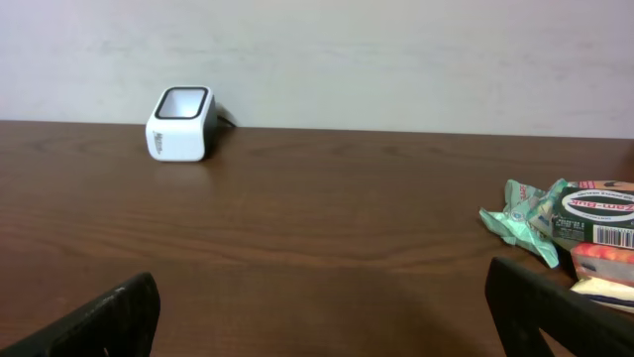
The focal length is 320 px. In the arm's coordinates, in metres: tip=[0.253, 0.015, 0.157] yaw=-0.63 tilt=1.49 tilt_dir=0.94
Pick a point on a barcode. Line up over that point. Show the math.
Barcode: pixel (610, 236)
Spot straight below the gripper: below the image
Gap right in the image ≈ 0.253 m
Gap up in the image ≈ 0.150 m
Image right, in the arm's axes = (cos(yaw), sin(yaw)) = (cos(-0.63), sin(-0.63)) = (0.808, -0.589)
Image up, in the arm's axes = (-sin(yaw), cos(yaw)) = (0.589, 0.808)
Move = gap right * image right + gap up * image up = 0.253 * (0.808, -0.589) + 0.150 * (0.589, 0.808) = (0.293, -0.028) m
New position = tip + move = (0.253, 0.015) + (0.293, -0.028) = (0.546, -0.013) m
Length of the move = sqrt(0.293^2 + (-0.028)^2) = 0.294 m
Lined up before the move (within 0.02 m)? 0.294 >= 0.02, so no
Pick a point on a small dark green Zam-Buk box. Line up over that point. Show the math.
Small dark green Zam-Buk box: pixel (592, 212)
Spot straight below the gripper: below the image
Gap right in the image ≈ 0.255 m
Gap up in the image ≈ 0.175 m
Image right, in the arm's axes = (cos(yaw), sin(yaw)) = (cos(-0.63), sin(-0.63)) = (0.808, -0.589)
Image up, in the arm's axes = (-sin(yaw), cos(yaw)) = (0.589, 0.808)
Move = gap right * image right + gap up * image up = 0.255 * (0.808, -0.589) + 0.175 * (0.589, 0.808) = (0.309, -0.009) m
New position = tip + move = (0.253, 0.015) + (0.309, -0.009) = (0.562, 0.006) m
Length of the move = sqrt(0.309^2 + (-0.009)^2) = 0.309 m
Lined up before the move (within 0.02 m)? 0.309 >= 0.02, so no
